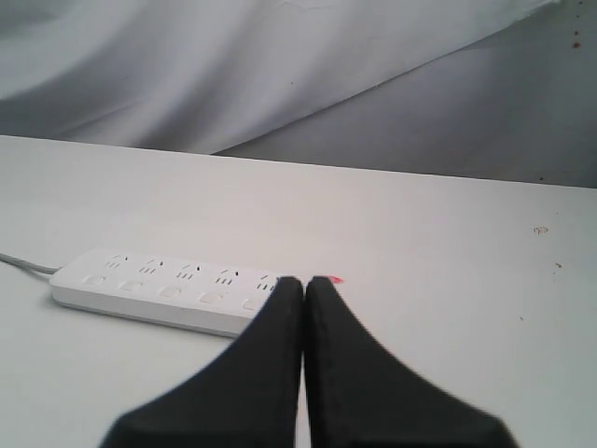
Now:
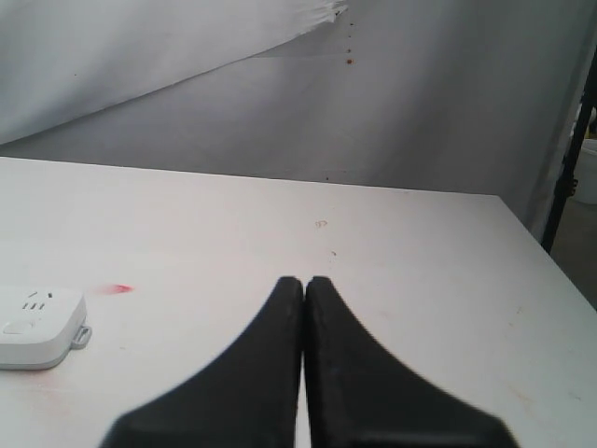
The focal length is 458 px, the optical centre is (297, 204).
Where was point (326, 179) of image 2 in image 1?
[541, 180]
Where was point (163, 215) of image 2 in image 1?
[367, 212]
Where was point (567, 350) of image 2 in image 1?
out of view
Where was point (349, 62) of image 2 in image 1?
[575, 45]
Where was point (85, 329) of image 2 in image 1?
hidden
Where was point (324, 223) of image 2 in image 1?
[543, 229]
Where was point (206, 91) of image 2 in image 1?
[409, 89]
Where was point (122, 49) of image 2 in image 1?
[332, 56]
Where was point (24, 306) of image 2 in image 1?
[258, 286]
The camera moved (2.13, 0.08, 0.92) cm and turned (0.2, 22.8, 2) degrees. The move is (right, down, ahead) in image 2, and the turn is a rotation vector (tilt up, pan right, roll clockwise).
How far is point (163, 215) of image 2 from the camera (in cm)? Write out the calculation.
Match in image 1: (367, 212)
Lens distortion: small
Without the rotation = (367, 212) rotated by (-0.2, -22.8, -2) degrees = (182, 215)
Disparity in x = 182 − 163 = 19 px
Pixels from centre = 182 − 297 = -115 px
Depth = (focal length × move right − pixels from centre × move ahead) / disparity = (458 × 2.13 − (-115) × 0.92) / 19 = (975.54 − (-105.8)) / 19 = 1081.34 / 19 = 56.9 cm
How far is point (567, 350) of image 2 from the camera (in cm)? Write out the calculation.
Match in image 1: out of view, so can't triangulate
Depth by eye ≈ 41.6 cm
